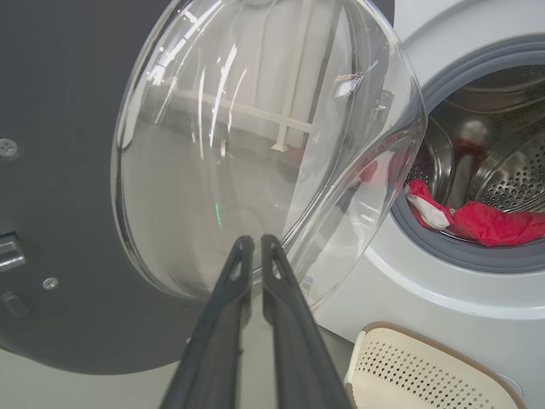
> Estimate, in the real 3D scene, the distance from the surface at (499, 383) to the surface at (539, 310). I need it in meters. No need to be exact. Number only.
0.15
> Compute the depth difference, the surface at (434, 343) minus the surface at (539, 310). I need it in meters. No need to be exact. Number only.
0.08
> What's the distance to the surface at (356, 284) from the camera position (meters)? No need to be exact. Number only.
0.57
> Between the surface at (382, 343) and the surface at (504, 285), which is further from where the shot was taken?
surface at (382, 343)
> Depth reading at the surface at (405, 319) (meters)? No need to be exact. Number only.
0.53
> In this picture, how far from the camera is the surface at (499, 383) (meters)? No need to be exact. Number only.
0.46
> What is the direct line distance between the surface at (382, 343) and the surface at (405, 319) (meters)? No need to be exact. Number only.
0.07
